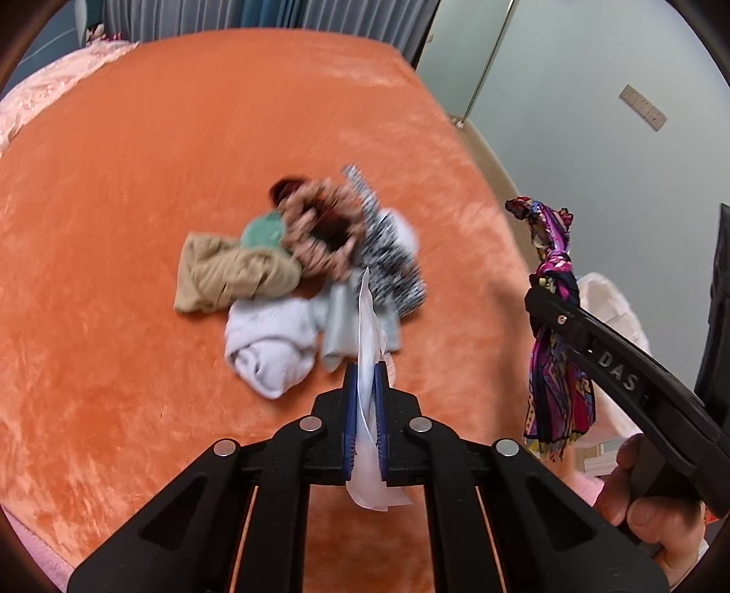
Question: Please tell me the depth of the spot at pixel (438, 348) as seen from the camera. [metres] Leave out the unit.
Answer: 0.226

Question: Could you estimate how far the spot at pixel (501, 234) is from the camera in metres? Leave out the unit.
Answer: 0.338

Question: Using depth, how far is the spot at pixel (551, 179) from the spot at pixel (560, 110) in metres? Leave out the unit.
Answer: 0.391

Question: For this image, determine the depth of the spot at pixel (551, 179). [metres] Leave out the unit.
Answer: 1.062

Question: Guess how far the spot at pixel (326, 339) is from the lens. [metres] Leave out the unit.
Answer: 0.184

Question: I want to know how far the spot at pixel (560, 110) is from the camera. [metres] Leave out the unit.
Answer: 0.907

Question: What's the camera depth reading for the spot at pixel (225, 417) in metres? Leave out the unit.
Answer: 0.159

